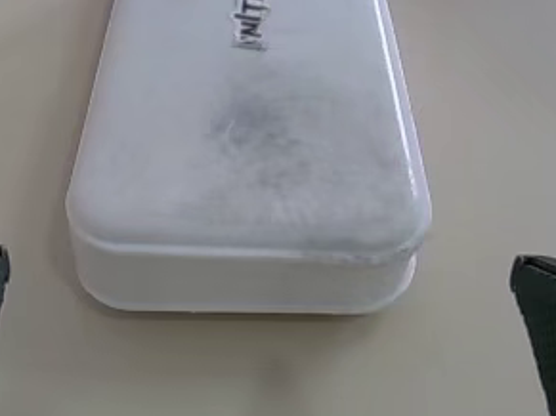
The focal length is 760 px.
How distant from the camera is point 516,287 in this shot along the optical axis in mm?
108

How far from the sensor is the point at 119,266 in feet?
0.474

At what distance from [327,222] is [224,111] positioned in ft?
0.118

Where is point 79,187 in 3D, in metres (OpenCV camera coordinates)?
(-0.039, -0.004, 0.145)

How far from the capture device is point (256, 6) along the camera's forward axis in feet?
0.624

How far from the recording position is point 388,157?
0.155 metres

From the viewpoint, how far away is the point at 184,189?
0.475 feet

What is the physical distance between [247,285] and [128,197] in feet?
0.094

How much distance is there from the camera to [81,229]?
5.58 inches

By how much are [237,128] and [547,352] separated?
82 millimetres

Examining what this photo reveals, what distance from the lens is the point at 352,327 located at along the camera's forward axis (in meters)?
0.165

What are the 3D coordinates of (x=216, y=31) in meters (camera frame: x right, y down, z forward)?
(-0.015, -0.043, 0.182)

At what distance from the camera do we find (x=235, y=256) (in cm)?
14.2

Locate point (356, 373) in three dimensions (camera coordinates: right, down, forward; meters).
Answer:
(0.016, 0.034, 0.157)

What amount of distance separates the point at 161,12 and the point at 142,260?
2.88 inches

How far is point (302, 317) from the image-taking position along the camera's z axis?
16.6 cm
